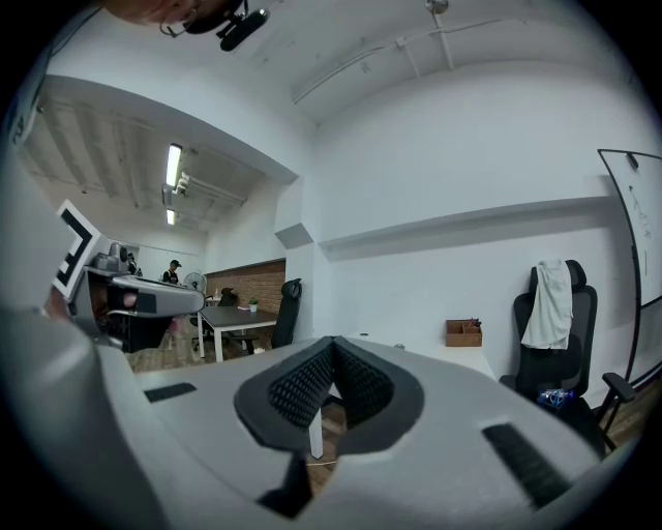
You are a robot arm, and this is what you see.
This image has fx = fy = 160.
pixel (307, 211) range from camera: 1.3 meters.
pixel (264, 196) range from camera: 2.4 meters.
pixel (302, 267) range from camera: 1.4 meters.
